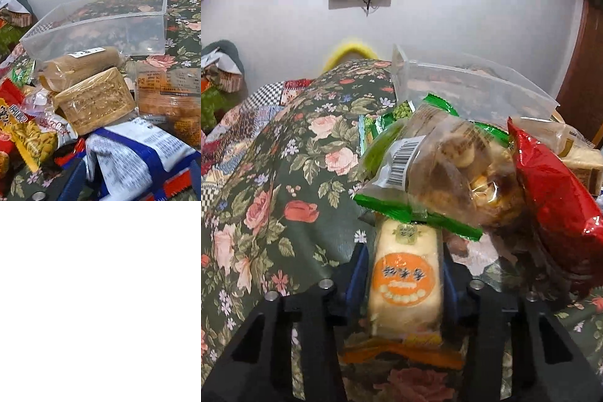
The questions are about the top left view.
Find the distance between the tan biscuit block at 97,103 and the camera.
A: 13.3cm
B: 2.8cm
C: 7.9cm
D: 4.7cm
A: 13.3cm
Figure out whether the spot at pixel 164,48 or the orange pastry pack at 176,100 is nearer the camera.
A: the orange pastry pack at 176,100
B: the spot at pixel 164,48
A: the orange pastry pack at 176,100
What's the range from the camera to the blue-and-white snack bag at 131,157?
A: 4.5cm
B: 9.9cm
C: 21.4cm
B: 9.9cm
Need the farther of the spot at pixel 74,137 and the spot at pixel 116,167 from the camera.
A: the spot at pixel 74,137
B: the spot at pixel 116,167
A: the spot at pixel 74,137
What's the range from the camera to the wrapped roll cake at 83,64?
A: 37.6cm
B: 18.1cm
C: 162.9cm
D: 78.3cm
B: 18.1cm
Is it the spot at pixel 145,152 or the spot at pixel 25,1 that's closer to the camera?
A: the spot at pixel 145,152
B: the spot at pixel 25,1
A: the spot at pixel 145,152
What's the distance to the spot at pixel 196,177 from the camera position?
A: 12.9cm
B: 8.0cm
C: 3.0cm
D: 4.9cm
B: 8.0cm
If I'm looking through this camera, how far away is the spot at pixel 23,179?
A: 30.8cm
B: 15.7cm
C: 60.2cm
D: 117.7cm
B: 15.7cm
